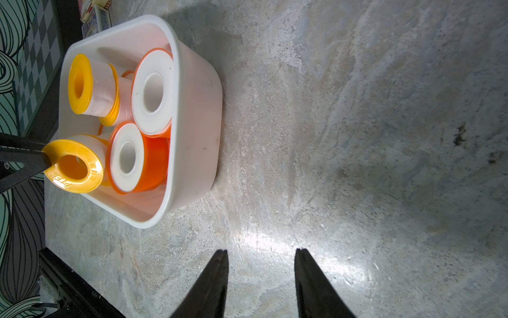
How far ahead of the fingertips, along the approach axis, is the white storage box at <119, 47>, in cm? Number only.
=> 14.8
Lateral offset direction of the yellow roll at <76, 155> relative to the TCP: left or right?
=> left
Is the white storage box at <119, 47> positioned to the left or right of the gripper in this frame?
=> left
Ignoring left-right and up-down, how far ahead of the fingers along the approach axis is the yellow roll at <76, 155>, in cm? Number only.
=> 12.0
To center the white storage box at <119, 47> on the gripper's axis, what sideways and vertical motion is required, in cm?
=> left by 14.4; up by 10.0
